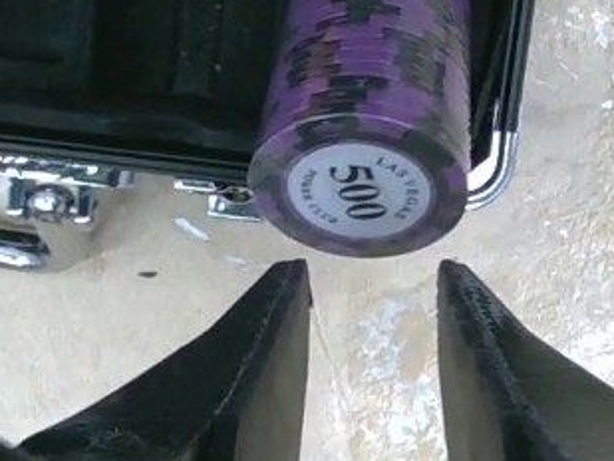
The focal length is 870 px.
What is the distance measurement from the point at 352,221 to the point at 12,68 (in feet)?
0.306

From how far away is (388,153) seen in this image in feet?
0.470

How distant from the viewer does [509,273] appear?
0.760ft

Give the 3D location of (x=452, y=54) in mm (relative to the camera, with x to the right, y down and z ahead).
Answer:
(27, -33, 159)

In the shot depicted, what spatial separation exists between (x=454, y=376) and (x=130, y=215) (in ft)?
0.446

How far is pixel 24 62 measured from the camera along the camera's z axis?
20.3 centimetres

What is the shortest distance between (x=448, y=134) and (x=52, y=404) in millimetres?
149

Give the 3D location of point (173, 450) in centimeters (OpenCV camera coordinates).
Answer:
(-1.1, 1.8, 7.2)

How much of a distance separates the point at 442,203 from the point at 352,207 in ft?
0.052

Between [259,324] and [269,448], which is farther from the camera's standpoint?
[259,324]

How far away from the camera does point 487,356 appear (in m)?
0.099

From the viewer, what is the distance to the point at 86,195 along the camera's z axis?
19.9 cm

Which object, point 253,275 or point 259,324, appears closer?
point 259,324

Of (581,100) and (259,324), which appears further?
(581,100)

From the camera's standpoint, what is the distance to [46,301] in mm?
238

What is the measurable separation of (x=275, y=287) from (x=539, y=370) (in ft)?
0.145

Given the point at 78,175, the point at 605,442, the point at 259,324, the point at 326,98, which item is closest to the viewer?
the point at 605,442

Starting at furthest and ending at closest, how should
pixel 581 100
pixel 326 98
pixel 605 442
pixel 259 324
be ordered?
pixel 581 100
pixel 326 98
pixel 259 324
pixel 605 442

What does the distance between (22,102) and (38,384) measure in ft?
0.291

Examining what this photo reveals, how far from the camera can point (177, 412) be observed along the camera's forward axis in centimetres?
8.5

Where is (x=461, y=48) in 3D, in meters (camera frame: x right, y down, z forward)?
(0.031, -0.036, 0.166)

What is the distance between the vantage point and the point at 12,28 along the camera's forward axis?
0.216m

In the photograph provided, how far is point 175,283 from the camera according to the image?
23.6cm
